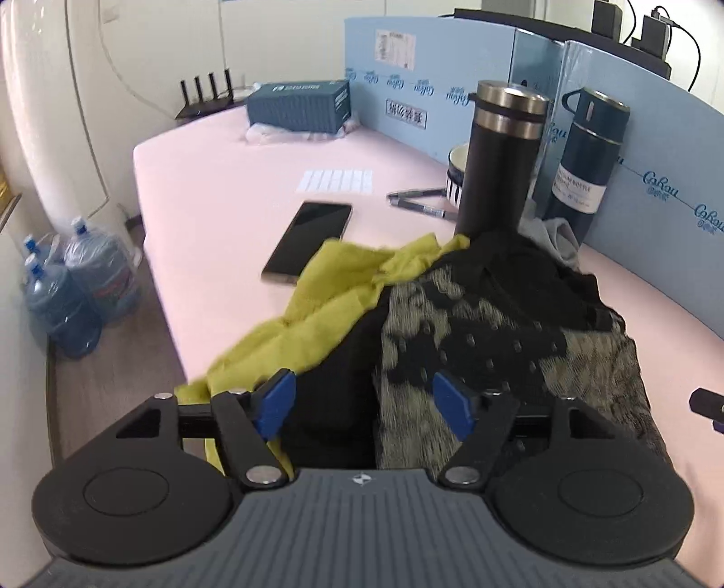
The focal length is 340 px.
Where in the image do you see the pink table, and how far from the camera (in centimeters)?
(235, 217), 44.8 centimeters

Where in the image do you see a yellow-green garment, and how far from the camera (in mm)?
(316, 312), 282 mm

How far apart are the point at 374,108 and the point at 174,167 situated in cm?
45.7

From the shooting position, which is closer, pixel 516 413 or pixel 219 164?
pixel 516 413

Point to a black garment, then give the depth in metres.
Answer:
(533, 275), 0.271 metres

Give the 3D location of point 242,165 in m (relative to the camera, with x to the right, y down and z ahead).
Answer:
(-0.233, -0.265, 0.578)

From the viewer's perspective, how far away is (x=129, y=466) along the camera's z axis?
5.4 cm

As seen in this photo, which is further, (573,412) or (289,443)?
(289,443)

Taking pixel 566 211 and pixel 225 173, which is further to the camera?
pixel 225 173

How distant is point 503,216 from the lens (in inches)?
12.01

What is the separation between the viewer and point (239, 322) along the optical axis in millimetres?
316

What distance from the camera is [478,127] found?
0.270m

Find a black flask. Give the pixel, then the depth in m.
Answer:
[498,158], 0.272 m

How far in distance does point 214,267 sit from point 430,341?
28.6 centimetres

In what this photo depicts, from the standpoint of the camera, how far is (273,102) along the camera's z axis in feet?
2.038

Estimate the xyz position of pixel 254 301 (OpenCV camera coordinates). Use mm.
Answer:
(-113, -2, 336)

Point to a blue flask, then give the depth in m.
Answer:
[583, 163], 0.297 m

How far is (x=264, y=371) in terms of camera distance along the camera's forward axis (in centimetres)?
25.0

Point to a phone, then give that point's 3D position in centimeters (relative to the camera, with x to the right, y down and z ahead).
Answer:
(309, 242), at (-6.5, -7.3, 39.7)

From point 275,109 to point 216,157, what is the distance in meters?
0.167

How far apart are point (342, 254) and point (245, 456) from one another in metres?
0.229

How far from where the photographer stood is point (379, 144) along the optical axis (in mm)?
642

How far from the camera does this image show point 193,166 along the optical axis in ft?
1.951
